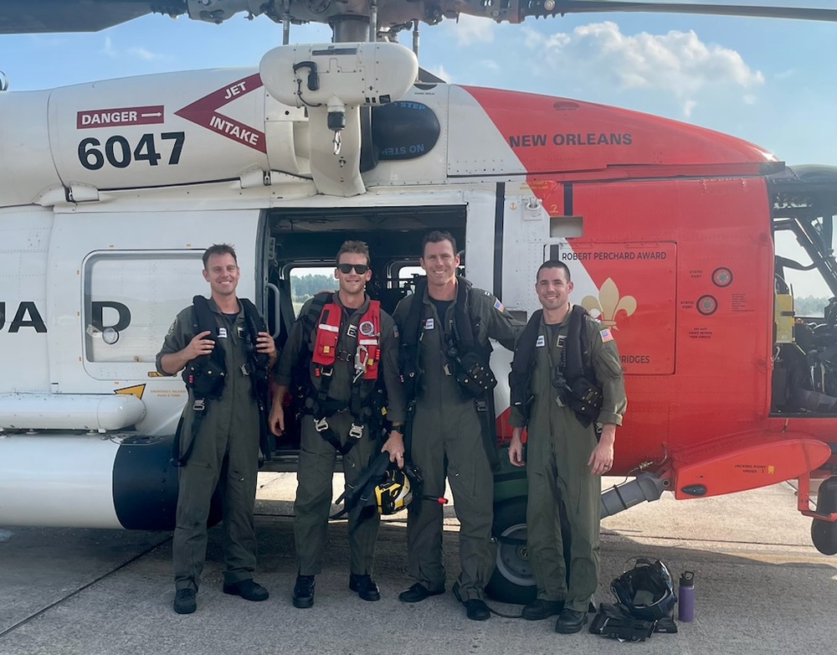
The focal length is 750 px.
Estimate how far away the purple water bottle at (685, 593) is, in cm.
419.1
